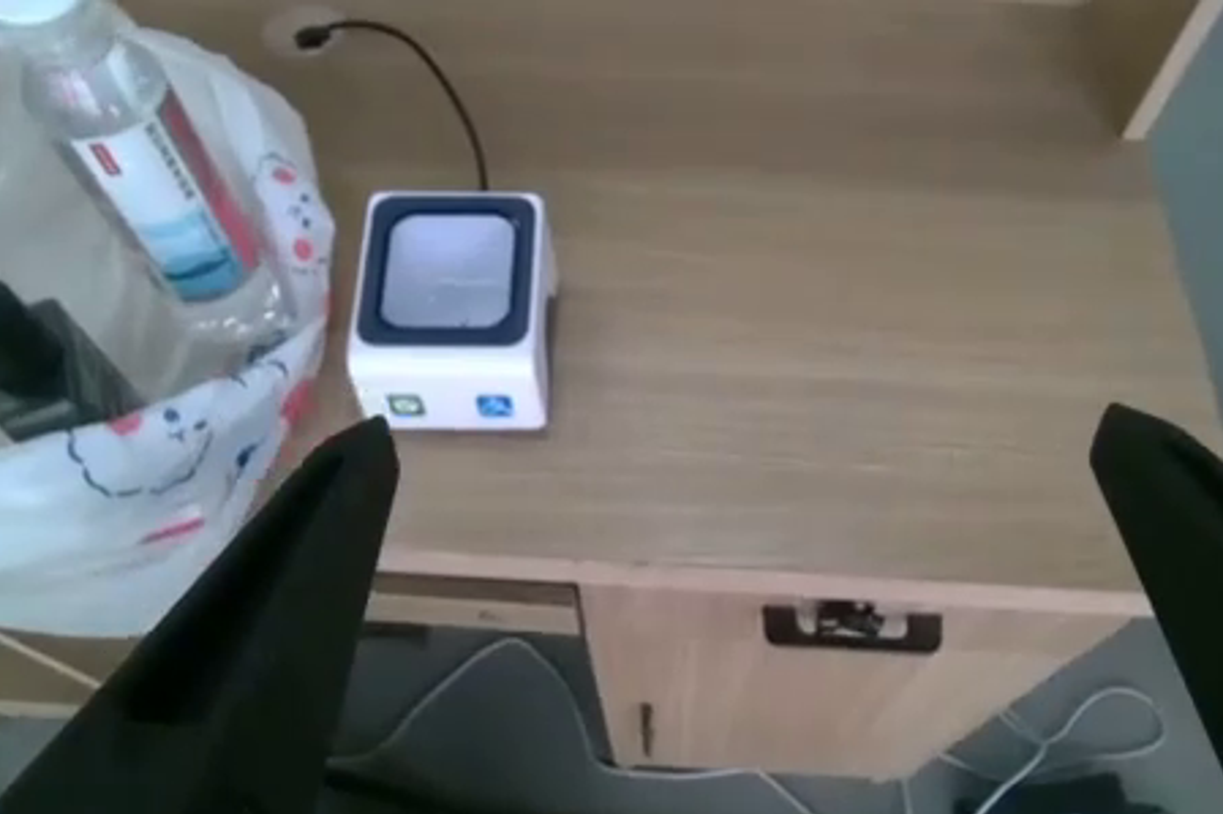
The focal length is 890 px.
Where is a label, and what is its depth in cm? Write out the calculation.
Location: (148, 164)
Endpoints: (132, 228), (220, 178)
Apparent size = sqrt((220 - 132)**2 + (228 - 178)**2) = 101 px
True size ~ 5.1 cm
Depth = focal length * true size / apparent size = 890 * 5.1 / 101 = 44.9 cm
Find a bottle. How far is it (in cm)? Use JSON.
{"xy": [58, 390], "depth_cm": 37.9}
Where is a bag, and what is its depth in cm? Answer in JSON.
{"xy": [47, 534], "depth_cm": 37.9}
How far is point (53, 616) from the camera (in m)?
0.421
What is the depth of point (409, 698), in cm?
112.2
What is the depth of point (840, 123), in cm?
62.8
